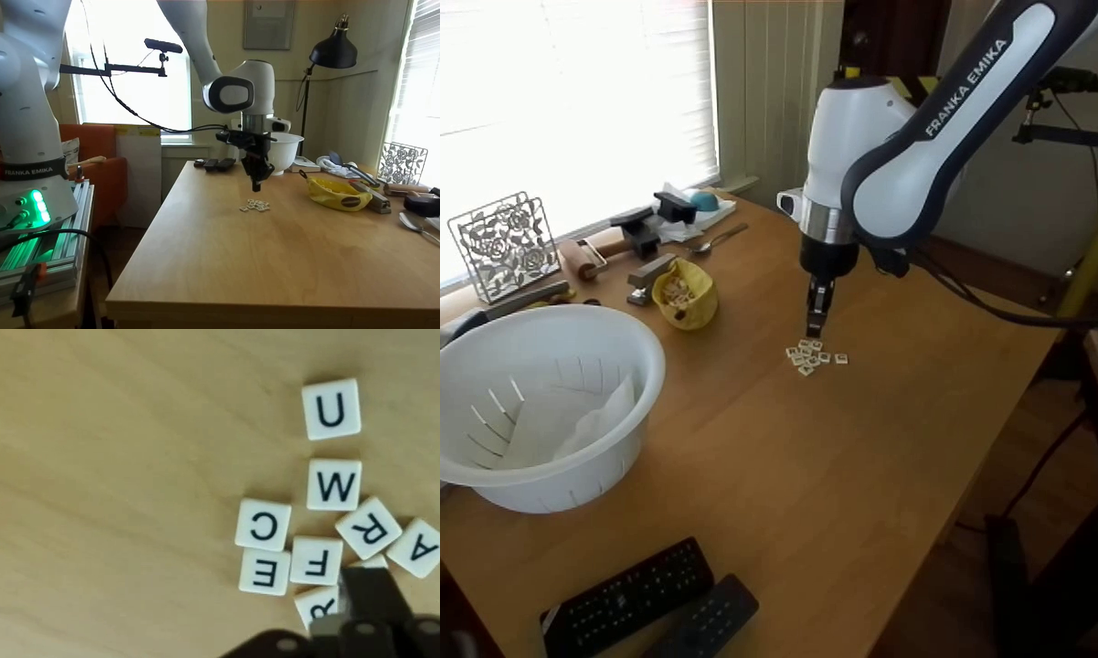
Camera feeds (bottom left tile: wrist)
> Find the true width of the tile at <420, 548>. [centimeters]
1.9 cm
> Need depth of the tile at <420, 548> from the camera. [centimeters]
21.3 cm
